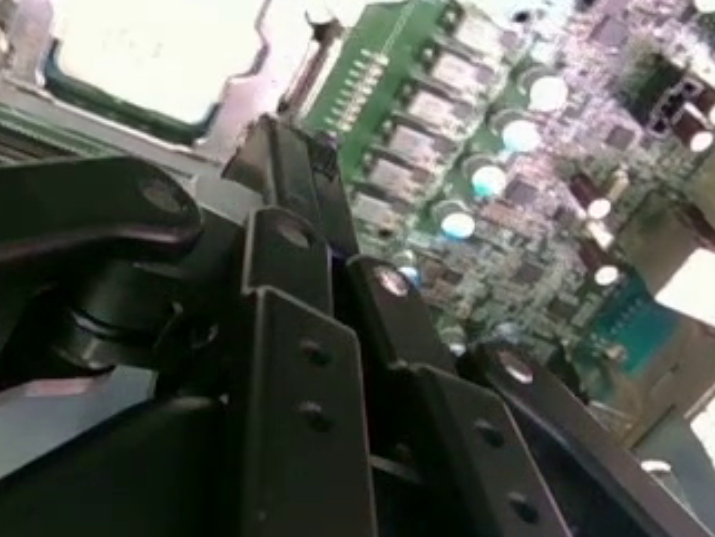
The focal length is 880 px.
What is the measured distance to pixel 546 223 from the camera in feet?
0.82

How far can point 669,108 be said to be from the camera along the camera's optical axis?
22.4cm

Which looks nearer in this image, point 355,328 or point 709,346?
point 355,328

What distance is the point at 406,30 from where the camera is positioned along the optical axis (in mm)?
212

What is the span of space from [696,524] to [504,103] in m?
0.14

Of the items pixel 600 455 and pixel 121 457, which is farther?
pixel 600 455

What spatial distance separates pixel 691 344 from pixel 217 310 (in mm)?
179

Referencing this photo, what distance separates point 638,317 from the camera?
0.26 m

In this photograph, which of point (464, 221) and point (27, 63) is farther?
point (464, 221)

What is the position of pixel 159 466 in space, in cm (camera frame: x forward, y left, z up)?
(7.8, 1.8, -1.8)

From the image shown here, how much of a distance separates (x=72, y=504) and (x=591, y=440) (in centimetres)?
6.8

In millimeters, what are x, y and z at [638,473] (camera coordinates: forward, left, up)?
(113, -33, -24)

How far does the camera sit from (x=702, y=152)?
0.24 m

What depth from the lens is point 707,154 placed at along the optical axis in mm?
243

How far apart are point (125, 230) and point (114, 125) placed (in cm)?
11.9

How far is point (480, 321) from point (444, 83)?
3.11 inches

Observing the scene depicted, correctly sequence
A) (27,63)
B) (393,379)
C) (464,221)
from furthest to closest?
(464,221) → (27,63) → (393,379)

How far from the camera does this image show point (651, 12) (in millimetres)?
219

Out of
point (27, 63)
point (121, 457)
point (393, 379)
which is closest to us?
point (121, 457)

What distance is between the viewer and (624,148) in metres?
0.24

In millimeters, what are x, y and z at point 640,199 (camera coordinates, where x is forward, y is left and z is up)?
(248, -74, 19)

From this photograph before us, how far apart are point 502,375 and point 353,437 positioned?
0.131ft

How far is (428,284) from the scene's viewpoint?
254 millimetres
